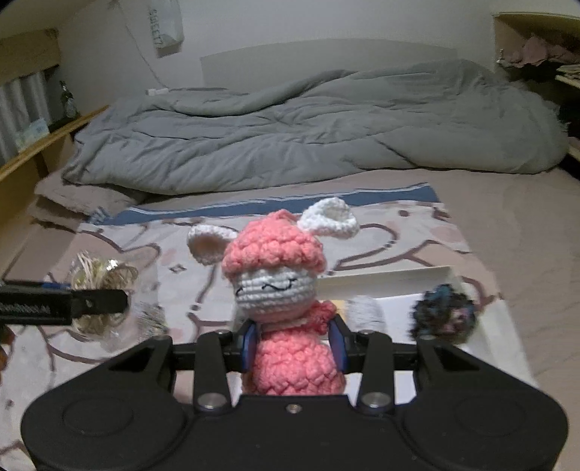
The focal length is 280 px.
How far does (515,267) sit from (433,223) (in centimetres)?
19.3

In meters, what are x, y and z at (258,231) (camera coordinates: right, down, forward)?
(-0.013, -0.002, 0.121)

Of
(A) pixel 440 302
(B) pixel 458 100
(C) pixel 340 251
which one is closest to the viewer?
(A) pixel 440 302

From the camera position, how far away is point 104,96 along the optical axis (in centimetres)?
112.5

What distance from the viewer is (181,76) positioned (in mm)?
1098

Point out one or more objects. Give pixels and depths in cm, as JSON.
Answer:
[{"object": "white tray", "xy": [403, 277], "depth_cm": 38.2}, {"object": "bag", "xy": [101, 275], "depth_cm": 16.8}, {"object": "dark fuzzy pom-pom", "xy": [443, 313], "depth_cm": 29.8}]

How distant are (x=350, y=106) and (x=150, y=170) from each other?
26.12 inches

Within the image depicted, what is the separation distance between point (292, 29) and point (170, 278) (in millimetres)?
1101

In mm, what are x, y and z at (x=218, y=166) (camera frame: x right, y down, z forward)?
(-206, -199, 774)

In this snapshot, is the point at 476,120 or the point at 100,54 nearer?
the point at 476,120

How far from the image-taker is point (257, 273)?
11.4 cm

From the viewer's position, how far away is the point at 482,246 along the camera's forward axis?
0.462m

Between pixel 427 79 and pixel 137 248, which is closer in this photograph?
pixel 137 248

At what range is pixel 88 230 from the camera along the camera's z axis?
0.645 meters

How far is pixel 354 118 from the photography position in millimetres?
768

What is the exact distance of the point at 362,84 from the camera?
2.966 feet

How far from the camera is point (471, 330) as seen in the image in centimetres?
29.0

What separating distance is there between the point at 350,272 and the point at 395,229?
0.145 metres
